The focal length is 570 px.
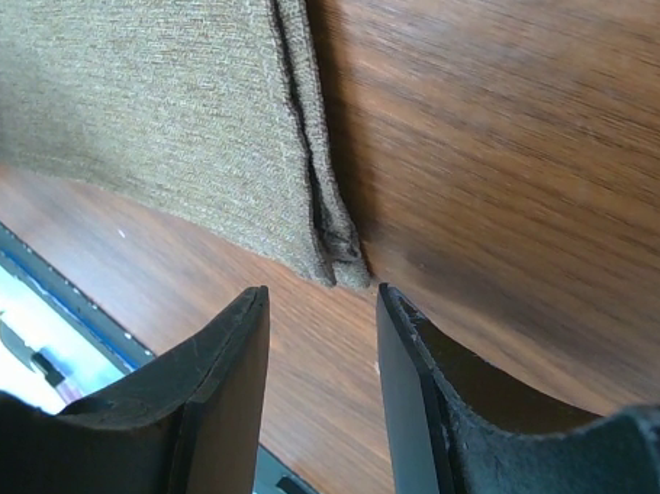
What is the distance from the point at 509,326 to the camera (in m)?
0.143

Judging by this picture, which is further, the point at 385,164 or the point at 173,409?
the point at 385,164

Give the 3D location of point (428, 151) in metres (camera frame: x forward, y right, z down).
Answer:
(0.123, 0.021, -0.021)

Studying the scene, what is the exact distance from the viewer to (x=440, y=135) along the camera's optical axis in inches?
4.64

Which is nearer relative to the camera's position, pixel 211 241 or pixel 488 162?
pixel 488 162

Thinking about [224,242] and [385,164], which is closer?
[385,164]

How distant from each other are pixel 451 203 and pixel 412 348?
0.131 feet

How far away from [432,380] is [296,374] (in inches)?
7.07

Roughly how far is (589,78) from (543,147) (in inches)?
0.64

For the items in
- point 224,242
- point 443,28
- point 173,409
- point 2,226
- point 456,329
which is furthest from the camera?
point 2,226

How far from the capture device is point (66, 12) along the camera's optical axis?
178 mm

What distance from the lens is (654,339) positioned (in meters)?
0.116

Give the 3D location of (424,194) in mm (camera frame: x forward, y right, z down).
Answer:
(132, 22, -12)

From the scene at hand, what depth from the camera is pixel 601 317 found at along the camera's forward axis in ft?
0.399

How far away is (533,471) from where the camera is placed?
4.7 centimetres

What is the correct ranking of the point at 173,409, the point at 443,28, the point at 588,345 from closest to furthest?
the point at 173,409 < the point at 443,28 < the point at 588,345

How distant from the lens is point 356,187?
0.147 meters

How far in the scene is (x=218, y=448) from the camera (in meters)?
0.084

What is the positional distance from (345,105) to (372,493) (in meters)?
0.236

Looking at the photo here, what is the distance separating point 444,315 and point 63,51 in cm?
15.7

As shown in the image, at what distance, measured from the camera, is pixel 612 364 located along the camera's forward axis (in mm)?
129

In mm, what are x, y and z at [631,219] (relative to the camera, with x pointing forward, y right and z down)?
(102, 54, -5)

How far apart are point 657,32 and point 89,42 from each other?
164mm
